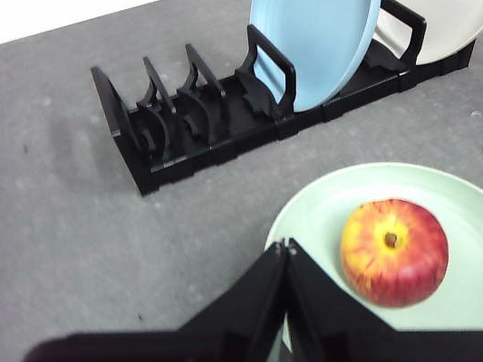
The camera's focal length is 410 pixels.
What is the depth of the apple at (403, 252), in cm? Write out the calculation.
Actual size ≈ 6.9 cm
Edges: (340, 252), (448, 252)
Apparent size = 448 - 340 = 108 px
Distance from the camera = focal length · actual size / apparent size = 410 · 6.9 / 108 = 26.2 cm
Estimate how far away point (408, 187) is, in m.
0.36
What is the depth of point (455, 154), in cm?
40.2
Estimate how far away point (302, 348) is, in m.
0.09
